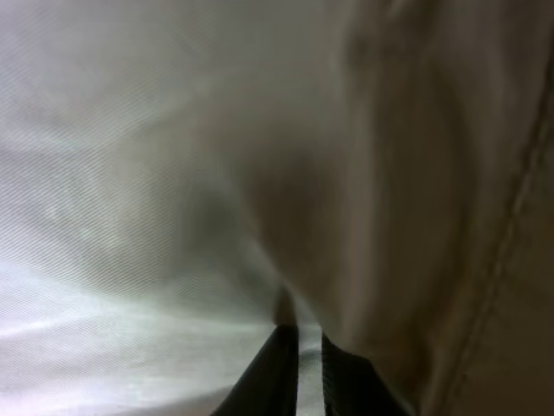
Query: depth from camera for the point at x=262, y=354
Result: 7.7 cm
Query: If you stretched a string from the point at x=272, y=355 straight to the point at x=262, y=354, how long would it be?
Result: 0.2 cm
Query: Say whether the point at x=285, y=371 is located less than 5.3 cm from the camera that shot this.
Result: nope
